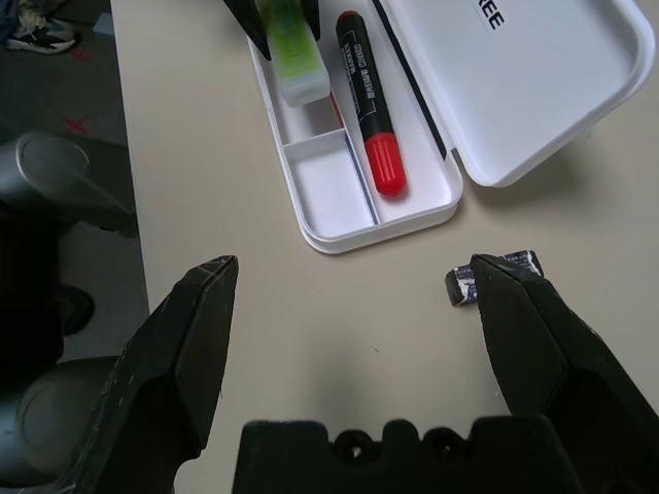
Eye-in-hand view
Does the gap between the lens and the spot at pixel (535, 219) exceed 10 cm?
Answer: Yes
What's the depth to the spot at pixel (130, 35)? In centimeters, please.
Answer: About 27.2 cm
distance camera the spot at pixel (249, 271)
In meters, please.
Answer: About 0.210 m
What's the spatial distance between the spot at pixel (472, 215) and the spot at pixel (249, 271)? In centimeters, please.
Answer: About 11.9 cm
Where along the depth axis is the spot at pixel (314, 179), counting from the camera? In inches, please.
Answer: About 8.7 in
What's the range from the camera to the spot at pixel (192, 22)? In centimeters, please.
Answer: About 27.1 cm
